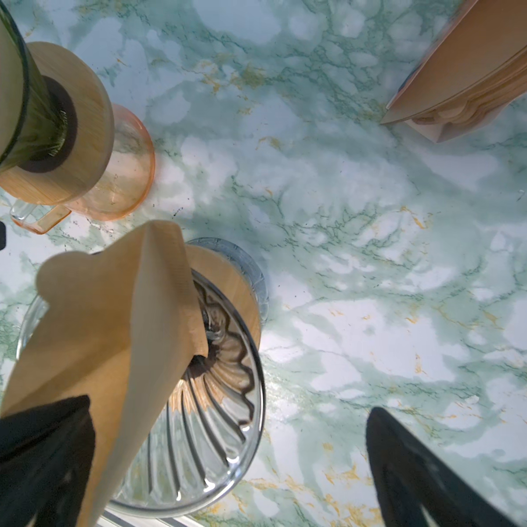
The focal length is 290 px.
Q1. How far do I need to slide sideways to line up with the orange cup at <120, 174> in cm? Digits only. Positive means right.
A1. -10.4

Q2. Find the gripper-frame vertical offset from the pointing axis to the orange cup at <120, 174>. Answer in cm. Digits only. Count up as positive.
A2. 2.5

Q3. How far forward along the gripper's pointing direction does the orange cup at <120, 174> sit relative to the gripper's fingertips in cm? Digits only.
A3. 23.4

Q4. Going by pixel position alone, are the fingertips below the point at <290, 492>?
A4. no

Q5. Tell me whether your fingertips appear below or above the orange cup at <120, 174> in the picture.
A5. below

